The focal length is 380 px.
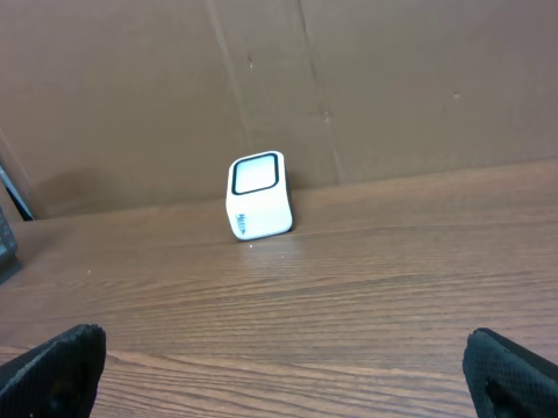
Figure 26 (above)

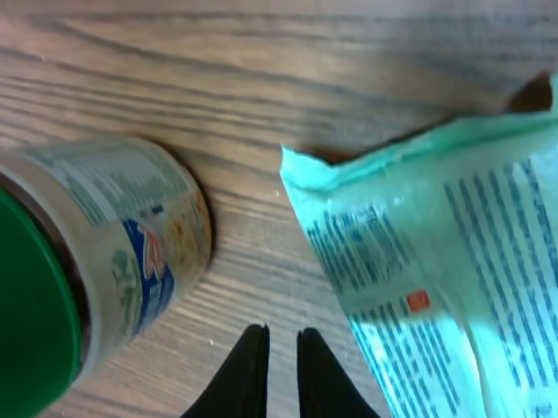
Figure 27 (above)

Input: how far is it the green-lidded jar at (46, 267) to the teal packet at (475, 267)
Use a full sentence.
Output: Going straight from the green-lidded jar at (46, 267) to the teal packet at (475, 267) covers 97 millimeters.
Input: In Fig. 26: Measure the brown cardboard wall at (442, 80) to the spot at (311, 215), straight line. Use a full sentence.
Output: Taking depth into account, the brown cardboard wall at (442, 80) and the spot at (311, 215) are 270 millimeters apart.
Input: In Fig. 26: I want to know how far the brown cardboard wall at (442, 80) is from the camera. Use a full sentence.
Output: In camera coordinates, the brown cardboard wall at (442, 80) has a depth of 528 millimeters.
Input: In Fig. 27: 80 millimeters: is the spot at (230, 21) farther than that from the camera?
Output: yes
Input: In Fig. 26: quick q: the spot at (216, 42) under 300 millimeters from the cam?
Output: no
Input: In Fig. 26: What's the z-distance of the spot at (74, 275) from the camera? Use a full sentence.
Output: The spot at (74, 275) sits 603 millimeters from the camera.
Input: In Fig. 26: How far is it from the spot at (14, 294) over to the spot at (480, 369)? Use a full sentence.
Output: The distance separating the spot at (14, 294) and the spot at (480, 369) is roughly 699 millimeters.
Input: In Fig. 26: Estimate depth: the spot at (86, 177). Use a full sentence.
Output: The spot at (86, 177) has a depth from the camera of 851 millimeters.
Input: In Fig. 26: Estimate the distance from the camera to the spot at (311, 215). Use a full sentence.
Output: The spot at (311, 215) sits 578 millimeters from the camera.
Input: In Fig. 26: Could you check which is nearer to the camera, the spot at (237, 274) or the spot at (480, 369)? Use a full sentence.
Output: When the spot at (237, 274) and the spot at (480, 369) are compared by distance to the camera, the closer is the spot at (480, 369).
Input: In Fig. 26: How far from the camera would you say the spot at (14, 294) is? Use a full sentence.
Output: The photo places the spot at (14, 294) at a depth of 599 millimeters.
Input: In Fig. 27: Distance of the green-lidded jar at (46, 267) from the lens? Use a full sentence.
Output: Seen from the camera, the green-lidded jar at (46, 267) lies at a depth of 78 millimeters.
